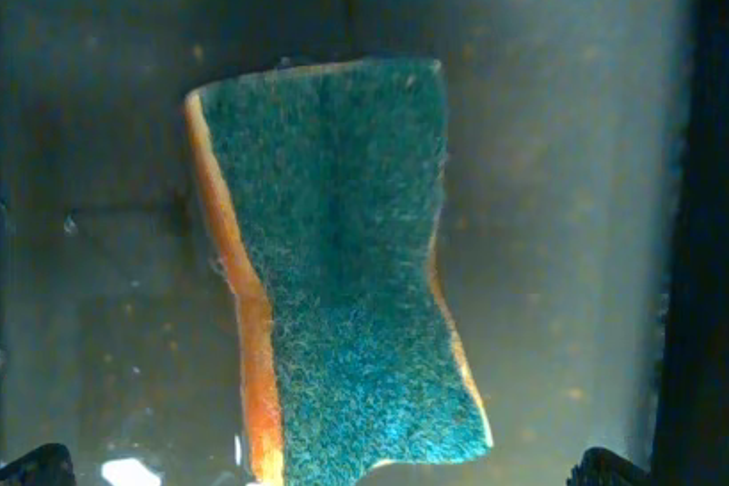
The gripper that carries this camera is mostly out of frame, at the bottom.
- I need the approach-axis distance from the fingertips to the sponge at (347,273).
- 1.5 inches
- The sponge at (347,273), left or right of the fingertips, and how much?
- right 0.2 inches
